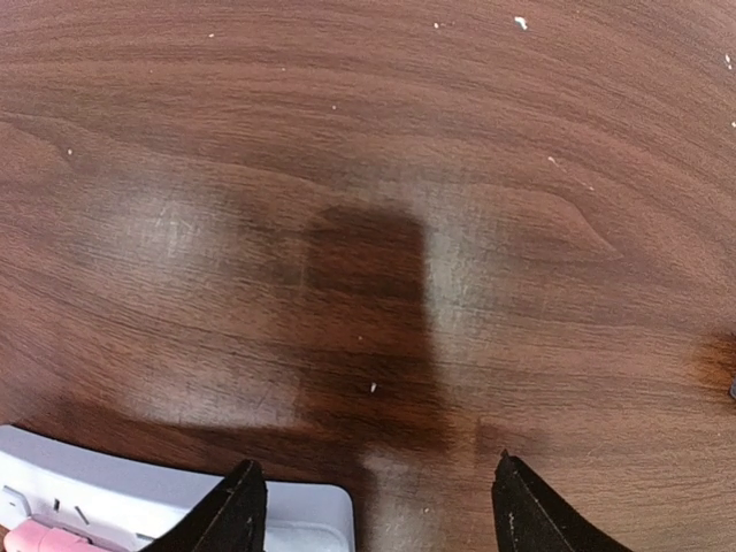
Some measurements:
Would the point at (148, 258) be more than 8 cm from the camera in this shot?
yes
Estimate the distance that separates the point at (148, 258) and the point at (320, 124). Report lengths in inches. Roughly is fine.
about 3 in
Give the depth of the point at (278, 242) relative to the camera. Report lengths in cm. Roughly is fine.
about 12 cm
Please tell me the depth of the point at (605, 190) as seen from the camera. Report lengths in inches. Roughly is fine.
about 4 in
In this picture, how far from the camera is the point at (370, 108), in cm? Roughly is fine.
about 12 cm
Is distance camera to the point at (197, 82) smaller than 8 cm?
no
